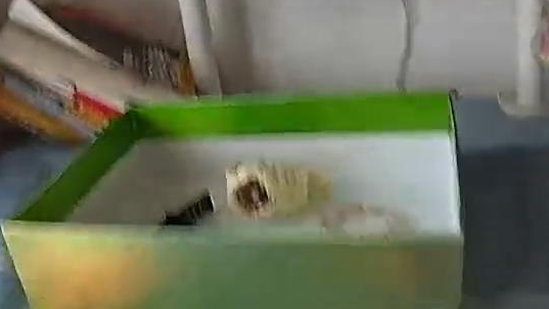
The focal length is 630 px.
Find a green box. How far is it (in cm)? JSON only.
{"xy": [248, 276], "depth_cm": 33.6}
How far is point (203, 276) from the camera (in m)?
0.345
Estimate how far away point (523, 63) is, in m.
0.575
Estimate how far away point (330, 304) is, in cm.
33.1
